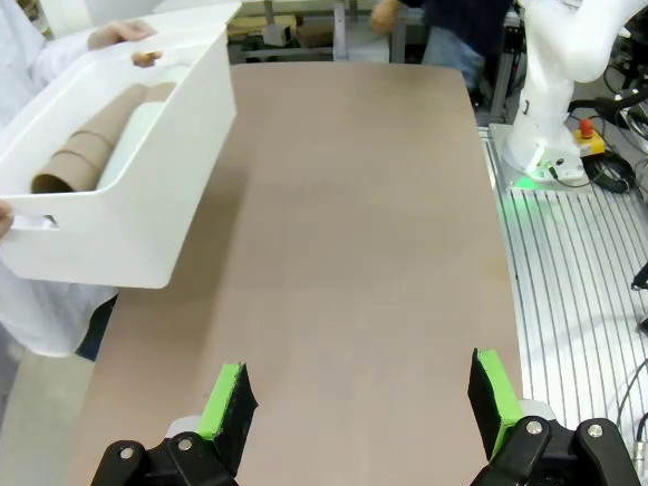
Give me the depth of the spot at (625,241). 757 millimetres.
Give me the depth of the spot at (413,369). 493 millimetres.
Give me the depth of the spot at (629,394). 546 millimetres.
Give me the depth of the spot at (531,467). 71 millimetres.
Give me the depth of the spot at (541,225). 795 millimetres.
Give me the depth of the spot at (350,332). 530 millimetres.
